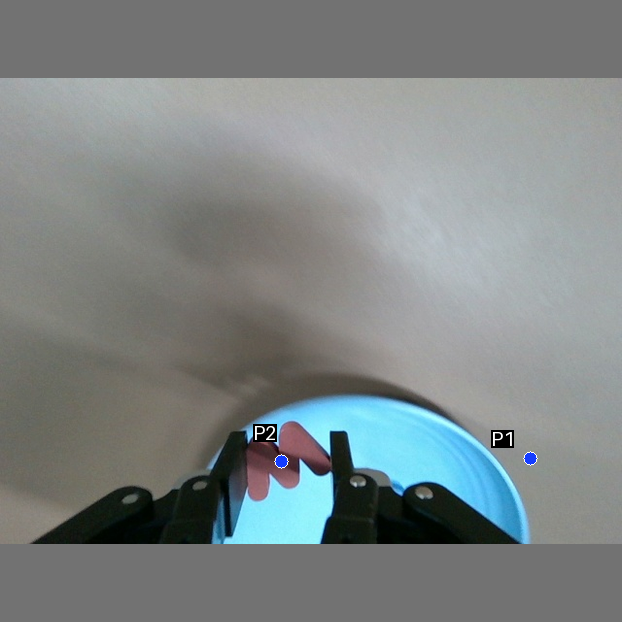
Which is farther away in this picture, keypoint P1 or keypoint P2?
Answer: keypoint P1
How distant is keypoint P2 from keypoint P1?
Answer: approximately 17.0 centimetres
